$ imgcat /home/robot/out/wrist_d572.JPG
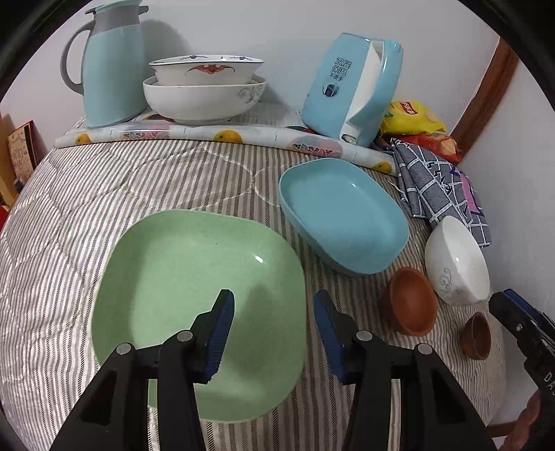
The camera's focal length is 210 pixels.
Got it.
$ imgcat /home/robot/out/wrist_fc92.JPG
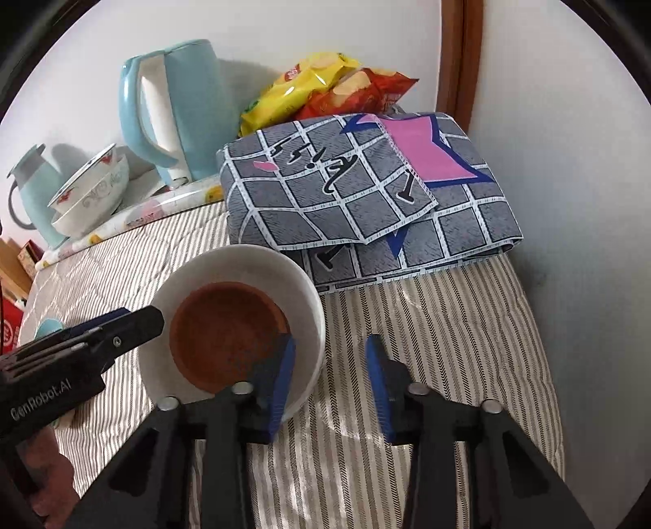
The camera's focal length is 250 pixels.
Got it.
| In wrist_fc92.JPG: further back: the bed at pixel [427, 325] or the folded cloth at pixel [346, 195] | The folded cloth |
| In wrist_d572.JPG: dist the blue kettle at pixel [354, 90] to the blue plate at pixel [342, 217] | 0.202 m |
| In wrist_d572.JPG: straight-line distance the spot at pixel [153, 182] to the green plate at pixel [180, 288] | 0.134 m |
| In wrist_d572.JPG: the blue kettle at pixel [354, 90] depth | 0.243 m |
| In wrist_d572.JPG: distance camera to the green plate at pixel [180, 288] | 0.148 m |
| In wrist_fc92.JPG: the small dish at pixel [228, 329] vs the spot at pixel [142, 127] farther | The spot at pixel [142, 127] |
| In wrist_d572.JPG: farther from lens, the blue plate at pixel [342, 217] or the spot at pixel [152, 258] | The blue plate at pixel [342, 217] |
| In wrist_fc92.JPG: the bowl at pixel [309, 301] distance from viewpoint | 0.138 m |
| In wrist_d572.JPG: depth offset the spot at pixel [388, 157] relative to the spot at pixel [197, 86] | 0.111 m |
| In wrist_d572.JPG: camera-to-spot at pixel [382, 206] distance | 0.241 m |
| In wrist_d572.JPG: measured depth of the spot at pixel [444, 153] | 0.295 m |
